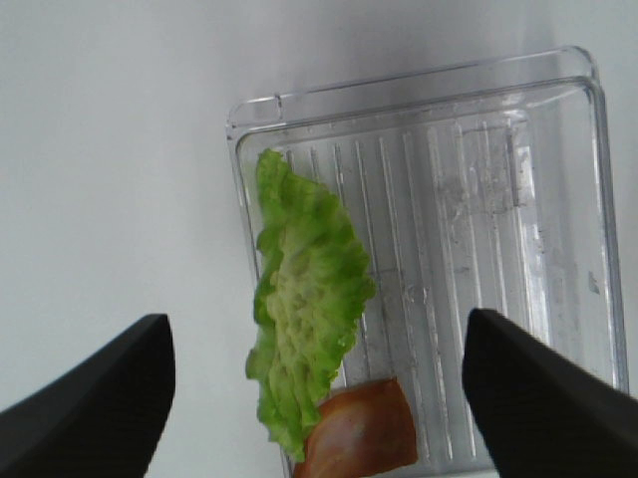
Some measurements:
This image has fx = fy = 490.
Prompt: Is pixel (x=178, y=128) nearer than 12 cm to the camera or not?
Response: No

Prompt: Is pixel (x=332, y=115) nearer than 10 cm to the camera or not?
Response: No

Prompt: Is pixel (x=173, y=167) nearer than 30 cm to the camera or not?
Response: Yes

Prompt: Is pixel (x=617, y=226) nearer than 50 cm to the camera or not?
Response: Yes

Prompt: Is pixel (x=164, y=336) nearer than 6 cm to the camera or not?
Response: No

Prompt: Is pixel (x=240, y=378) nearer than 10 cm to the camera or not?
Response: No

